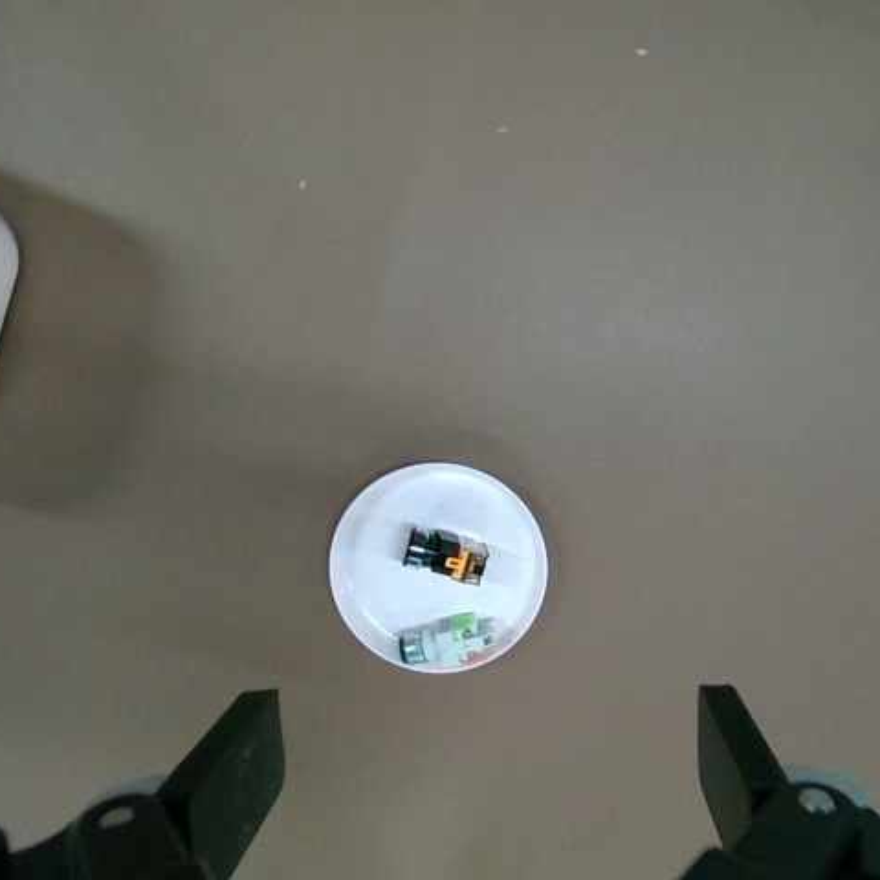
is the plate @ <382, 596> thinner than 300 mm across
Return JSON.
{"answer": true}
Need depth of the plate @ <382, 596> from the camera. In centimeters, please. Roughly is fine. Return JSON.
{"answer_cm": 62}
